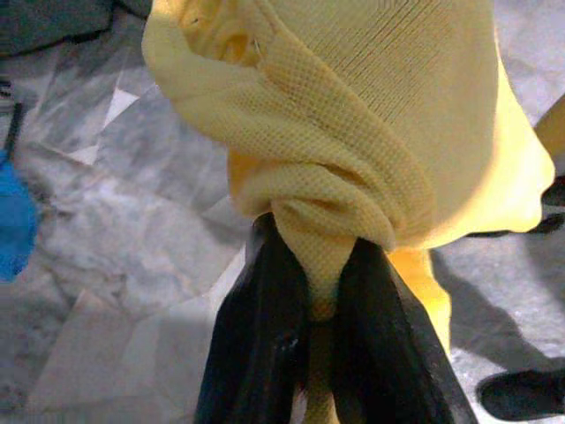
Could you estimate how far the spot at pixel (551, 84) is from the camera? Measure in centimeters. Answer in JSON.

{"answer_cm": 73.2}

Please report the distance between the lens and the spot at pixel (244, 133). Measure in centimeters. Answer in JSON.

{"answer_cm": 7.2}

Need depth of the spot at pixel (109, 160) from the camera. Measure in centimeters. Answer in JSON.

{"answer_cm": 101.5}

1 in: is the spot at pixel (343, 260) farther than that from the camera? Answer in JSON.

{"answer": true}

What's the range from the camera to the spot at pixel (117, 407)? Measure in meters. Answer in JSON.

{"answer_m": 0.829}

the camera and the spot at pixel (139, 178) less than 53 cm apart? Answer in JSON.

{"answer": false}

